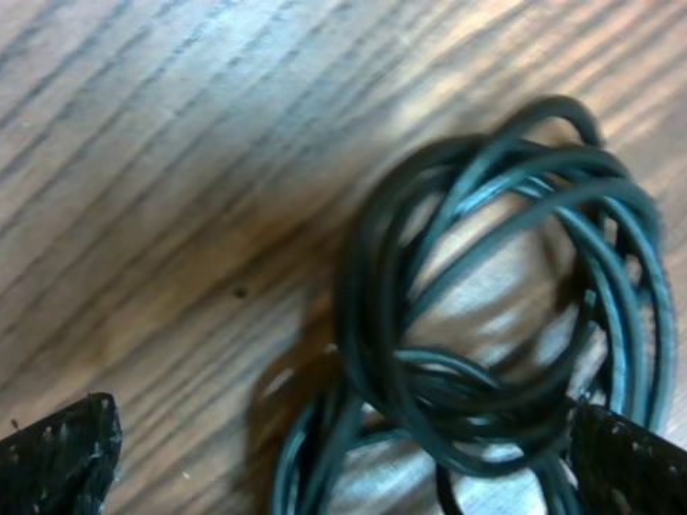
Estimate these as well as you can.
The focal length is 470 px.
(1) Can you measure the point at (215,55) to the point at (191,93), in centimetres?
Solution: Roughly 1.0 cm.
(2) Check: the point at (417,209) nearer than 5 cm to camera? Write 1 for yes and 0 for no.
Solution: 0
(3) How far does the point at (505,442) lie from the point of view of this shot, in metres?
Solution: It's roughly 0.120 m from the lens.
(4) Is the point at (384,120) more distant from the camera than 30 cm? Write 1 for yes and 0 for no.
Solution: 0
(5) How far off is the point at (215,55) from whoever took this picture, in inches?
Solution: 4.1 in.
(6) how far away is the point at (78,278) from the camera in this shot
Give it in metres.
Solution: 0.108 m from the camera.
